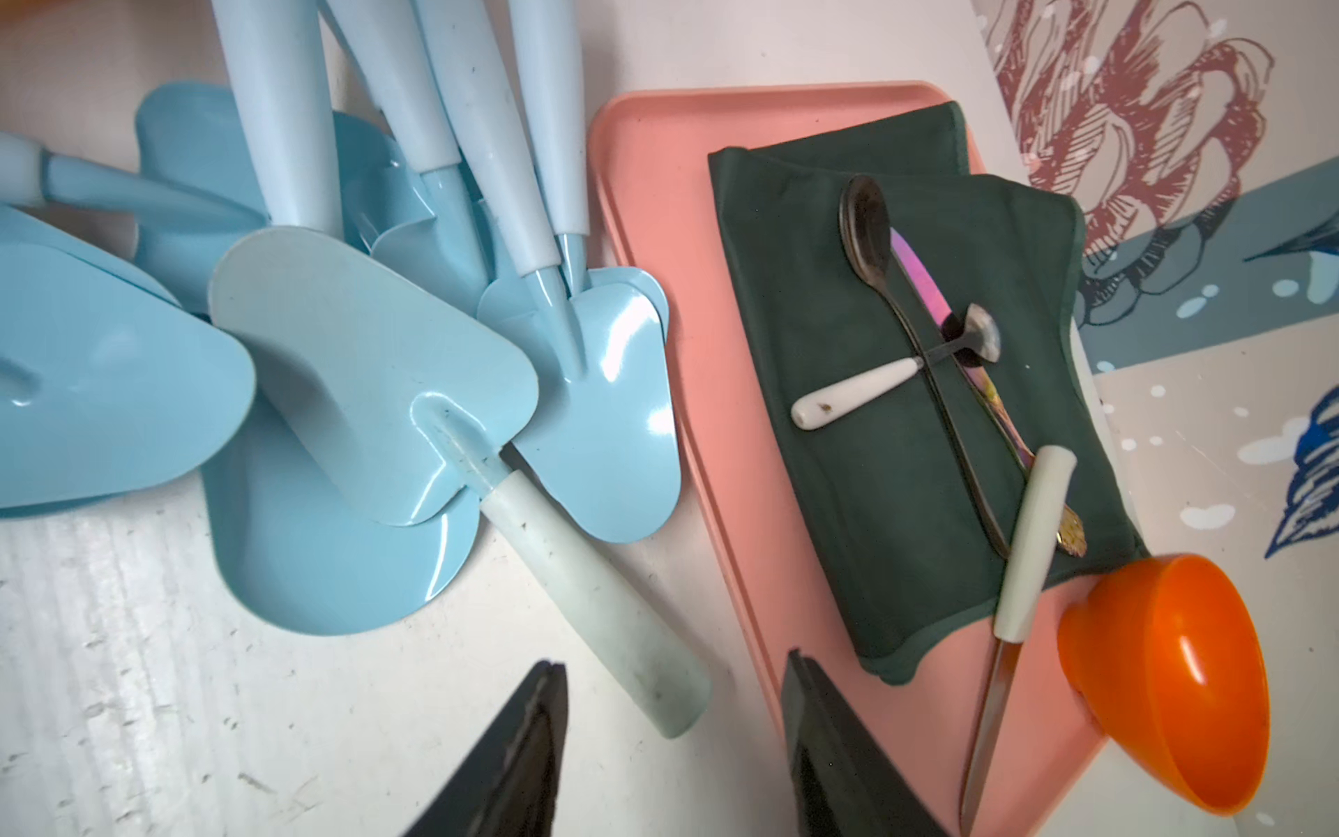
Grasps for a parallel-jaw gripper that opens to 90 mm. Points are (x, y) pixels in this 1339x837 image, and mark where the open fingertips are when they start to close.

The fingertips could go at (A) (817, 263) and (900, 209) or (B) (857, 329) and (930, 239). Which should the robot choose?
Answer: A

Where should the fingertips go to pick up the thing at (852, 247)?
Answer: [[817, 260], [896, 201]]

